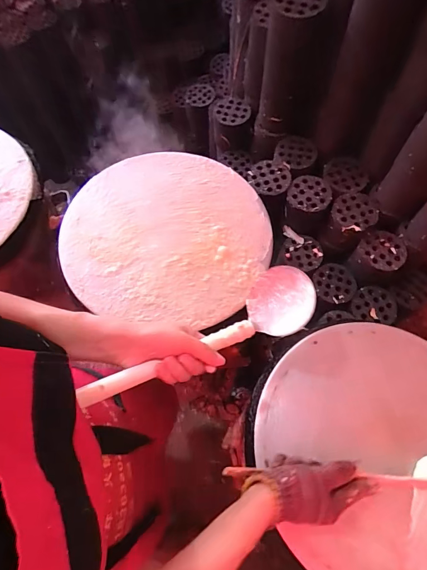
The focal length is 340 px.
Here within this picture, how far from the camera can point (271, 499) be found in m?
0.386

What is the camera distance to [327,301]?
2.552ft

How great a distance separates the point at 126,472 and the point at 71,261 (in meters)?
0.347

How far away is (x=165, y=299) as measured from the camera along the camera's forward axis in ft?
1.847

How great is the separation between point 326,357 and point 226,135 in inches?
25.23

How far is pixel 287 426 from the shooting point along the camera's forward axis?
0.502m

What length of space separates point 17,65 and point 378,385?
1385 millimetres

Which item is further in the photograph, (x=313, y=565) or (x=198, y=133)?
(x=198, y=133)

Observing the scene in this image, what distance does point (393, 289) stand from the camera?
0.784 m

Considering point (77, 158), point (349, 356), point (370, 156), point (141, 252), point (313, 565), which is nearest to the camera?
point (313, 565)

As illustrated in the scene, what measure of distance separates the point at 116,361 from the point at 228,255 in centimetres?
29.1

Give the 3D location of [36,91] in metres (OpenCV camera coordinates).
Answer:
(-0.603, -0.658, 1.169)

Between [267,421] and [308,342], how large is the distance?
140mm

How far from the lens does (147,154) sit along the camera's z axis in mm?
692

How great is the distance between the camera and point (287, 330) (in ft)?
1.464

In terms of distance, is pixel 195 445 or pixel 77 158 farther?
pixel 77 158

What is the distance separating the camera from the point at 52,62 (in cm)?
108.6

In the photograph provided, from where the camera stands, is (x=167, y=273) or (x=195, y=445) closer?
(x=167, y=273)

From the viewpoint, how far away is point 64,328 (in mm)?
373

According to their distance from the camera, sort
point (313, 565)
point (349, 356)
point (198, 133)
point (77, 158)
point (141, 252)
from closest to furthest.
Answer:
point (313, 565), point (349, 356), point (141, 252), point (198, 133), point (77, 158)

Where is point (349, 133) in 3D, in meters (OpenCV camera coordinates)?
(0.305, -0.341, 0.771)

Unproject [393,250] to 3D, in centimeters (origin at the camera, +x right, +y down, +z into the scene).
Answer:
(39.0, -7.6, 74.4)

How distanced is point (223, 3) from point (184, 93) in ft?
1.339
